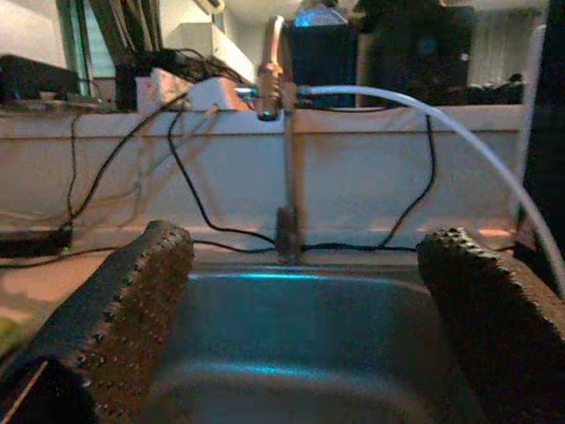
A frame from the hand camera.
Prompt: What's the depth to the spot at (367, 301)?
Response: Maybe 49.8 cm.

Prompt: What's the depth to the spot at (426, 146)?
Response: Maybe 53.0 cm.

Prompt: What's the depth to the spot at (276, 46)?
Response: Maybe 33.8 cm.

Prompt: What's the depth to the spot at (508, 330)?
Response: Maybe 6.8 cm.

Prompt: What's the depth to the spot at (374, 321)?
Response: Maybe 49.7 cm.

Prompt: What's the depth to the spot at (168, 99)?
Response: Maybe 57.4 cm.

